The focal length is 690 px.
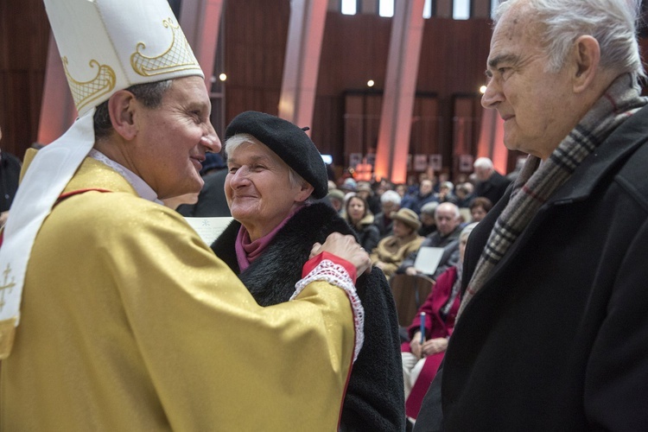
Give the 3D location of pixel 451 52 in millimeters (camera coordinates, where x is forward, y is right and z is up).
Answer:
(22156, 4095, 5261)

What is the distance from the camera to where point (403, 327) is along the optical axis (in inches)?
204

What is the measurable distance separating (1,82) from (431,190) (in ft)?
37.4

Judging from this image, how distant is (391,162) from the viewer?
18.2 metres

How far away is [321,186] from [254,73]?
18.6 meters

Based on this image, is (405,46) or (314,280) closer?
(314,280)

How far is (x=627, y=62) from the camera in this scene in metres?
1.32

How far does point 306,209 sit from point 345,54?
20019 millimetres

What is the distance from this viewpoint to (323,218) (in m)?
2.07

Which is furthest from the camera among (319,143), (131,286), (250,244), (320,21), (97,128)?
(319,143)

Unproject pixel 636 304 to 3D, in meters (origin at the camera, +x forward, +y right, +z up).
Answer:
(1.08, 0.49, -0.14)

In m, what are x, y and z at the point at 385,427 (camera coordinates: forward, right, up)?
(1.92, 0.17, -0.59)

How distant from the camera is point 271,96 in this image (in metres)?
20.6

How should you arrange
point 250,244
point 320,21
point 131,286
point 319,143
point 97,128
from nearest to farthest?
1. point 131,286
2. point 97,128
3. point 250,244
4. point 320,21
5. point 319,143

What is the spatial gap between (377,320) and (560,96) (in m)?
0.90

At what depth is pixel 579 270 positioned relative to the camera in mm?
1220

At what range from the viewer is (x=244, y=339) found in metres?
1.32

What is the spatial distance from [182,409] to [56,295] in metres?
0.32

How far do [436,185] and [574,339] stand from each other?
19.0 meters

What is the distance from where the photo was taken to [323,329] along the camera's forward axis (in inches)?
56.5

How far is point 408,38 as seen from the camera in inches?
672

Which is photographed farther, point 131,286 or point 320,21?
point 320,21

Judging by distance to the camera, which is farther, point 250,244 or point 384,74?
point 384,74
